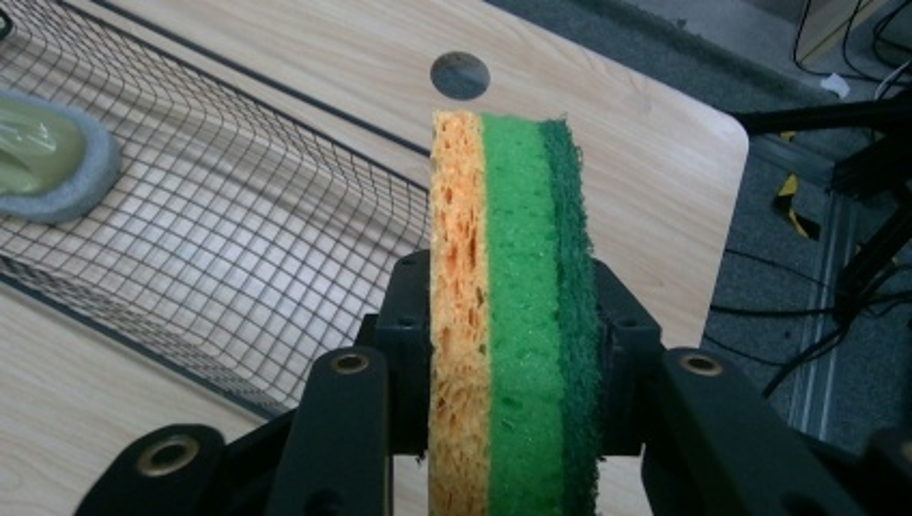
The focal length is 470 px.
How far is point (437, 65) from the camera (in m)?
0.392
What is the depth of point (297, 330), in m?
0.302
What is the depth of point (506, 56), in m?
0.395
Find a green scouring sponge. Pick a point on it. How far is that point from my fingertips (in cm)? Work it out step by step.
Where the fingertips would meet: at (491, 293), depth ~ 11.2 cm
Green scouring sponge: at (515, 439), depth ~ 7.0 cm
Forward = object depth - fingertip depth = 7.0 - 11.2 = -4.2 cm
Right of the fingertips ~ 0.0 cm
Down from the fingertips ~ 1.9 cm
Total distance = sqrt(forward**2 + right**2 + down**2) = sqrt((-4.2)**2 + 0.0**2 + 1.9**2) = 4.6 cm
